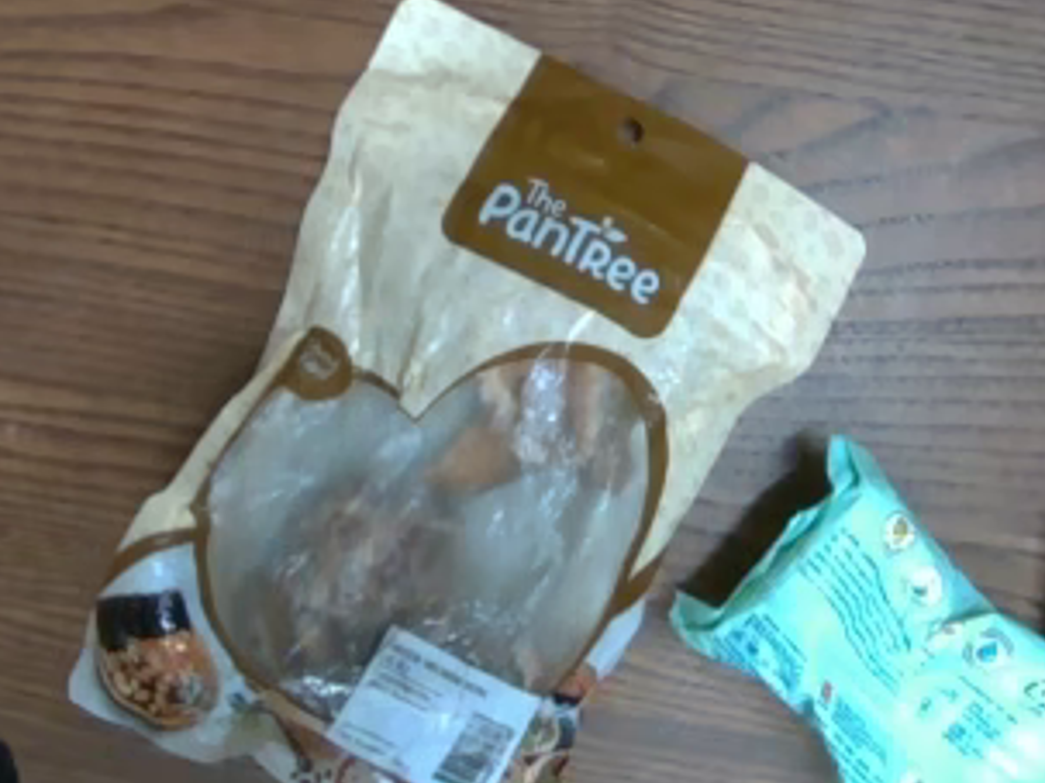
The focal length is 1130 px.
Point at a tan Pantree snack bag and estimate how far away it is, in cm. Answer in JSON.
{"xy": [570, 281], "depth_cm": 30.5}
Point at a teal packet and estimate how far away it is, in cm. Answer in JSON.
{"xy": [953, 712], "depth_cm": 31.0}
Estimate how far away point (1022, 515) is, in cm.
33.5
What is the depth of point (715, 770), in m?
0.340
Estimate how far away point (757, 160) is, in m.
0.335
